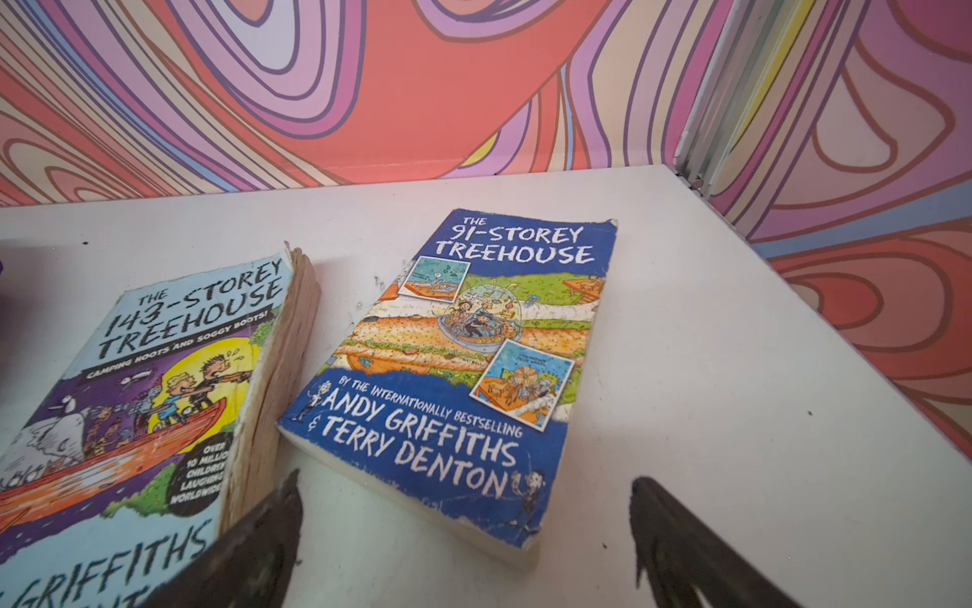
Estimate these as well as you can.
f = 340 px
Input: Can you tell me if the grey book @ column 157, row 394 is right or left of the blue book @ column 462, row 369 in this shot?
A: right B: left
Output: B
Input: In the direction the gripper is pointing, would moving 5.3 cm leave the fingertips short of the grey book @ column 157, row 394?
A: Yes B: No
Output: A
